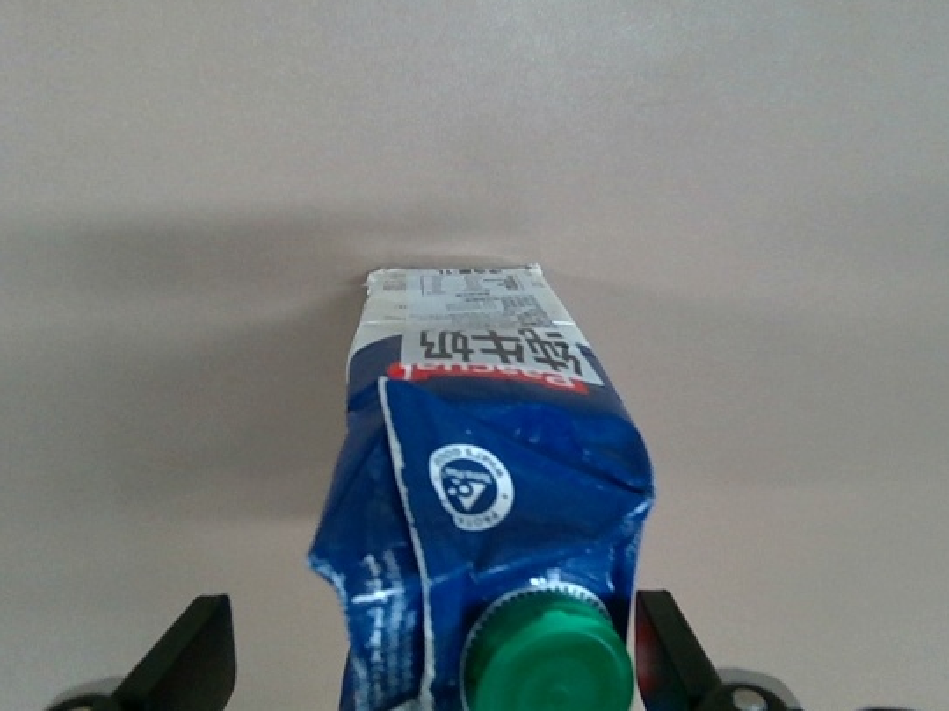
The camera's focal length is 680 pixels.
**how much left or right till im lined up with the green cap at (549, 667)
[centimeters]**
2.2 centimeters to the right

